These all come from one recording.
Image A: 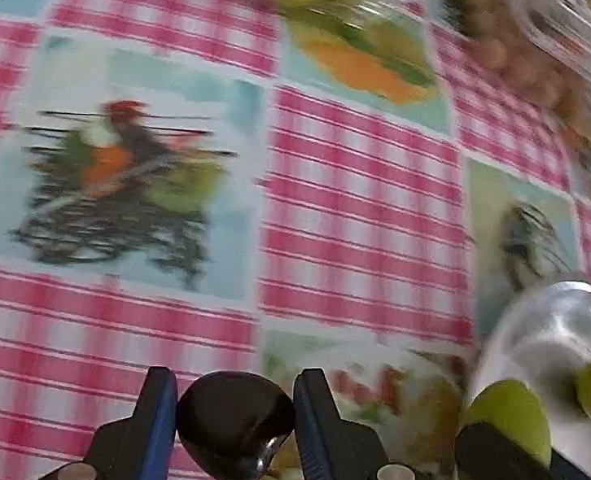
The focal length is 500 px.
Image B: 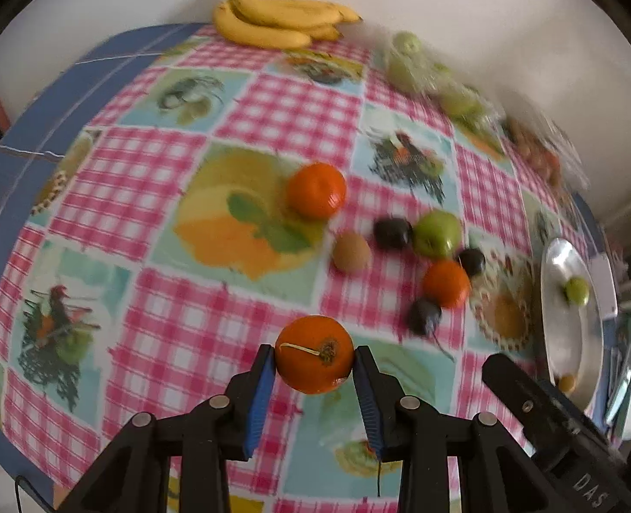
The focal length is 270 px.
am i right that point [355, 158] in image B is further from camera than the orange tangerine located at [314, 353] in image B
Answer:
Yes.
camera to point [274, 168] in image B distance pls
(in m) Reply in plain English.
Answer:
Point [274, 168] in image B has a depth from the camera of 0.206 m.
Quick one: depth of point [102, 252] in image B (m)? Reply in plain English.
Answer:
The image puts point [102, 252] in image B at a depth of 0.150 m.
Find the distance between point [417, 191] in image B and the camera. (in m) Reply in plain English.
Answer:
Point [417, 191] in image B has a depth from the camera of 0.231 m.
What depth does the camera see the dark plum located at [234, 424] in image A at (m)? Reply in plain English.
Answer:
The z-distance from the camera to the dark plum located at [234, 424] in image A is 0.114 m.
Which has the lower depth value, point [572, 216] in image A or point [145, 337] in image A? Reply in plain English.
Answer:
Of point [572, 216] in image A and point [145, 337] in image A, the one in front from the camera's view is point [145, 337] in image A.
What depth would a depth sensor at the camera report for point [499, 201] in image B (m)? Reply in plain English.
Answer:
Measured from the camera, point [499, 201] in image B is 0.264 m away.
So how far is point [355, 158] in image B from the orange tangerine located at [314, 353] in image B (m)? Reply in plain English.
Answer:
The distance separating point [355, 158] in image B and the orange tangerine located at [314, 353] in image B is roughly 0.185 m.
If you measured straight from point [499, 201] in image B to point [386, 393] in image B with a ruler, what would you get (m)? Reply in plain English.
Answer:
The real-world distance between point [499, 201] in image B and point [386, 393] in image B is approximately 0.300 m.
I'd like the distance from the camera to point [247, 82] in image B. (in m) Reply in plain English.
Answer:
The distance from the camera to point [247, 82] in image B is 0.246 m.
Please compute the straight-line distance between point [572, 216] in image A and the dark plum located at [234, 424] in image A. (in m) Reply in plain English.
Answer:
The actual distance between point [572, 216] in image A and the dark plum located at [234, 424] in image A is close to 0.324 m.
